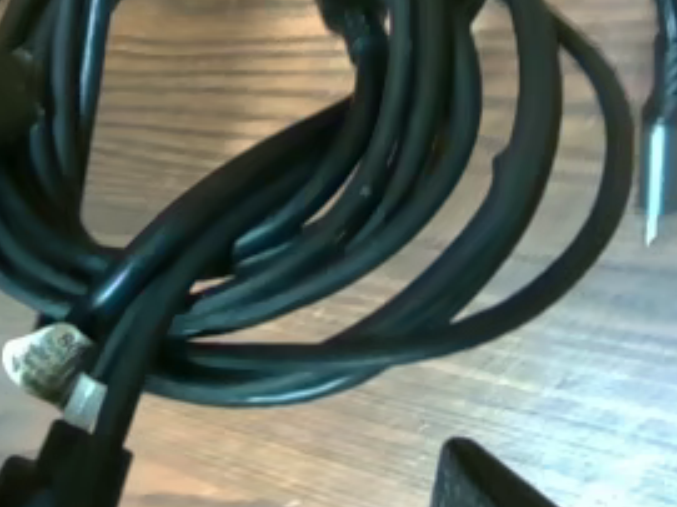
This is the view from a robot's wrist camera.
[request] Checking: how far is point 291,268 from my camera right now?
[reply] ~12.2 cm
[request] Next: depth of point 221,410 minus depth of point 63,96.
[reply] ~11.9 cm
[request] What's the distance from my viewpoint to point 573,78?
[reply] ~17.4 cm
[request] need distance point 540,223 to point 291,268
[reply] ~8.5 cm
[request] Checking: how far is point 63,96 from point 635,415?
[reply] ~14.2 cm
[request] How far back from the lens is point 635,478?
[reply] ~19.9 cm
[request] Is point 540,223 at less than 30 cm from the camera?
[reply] Yes
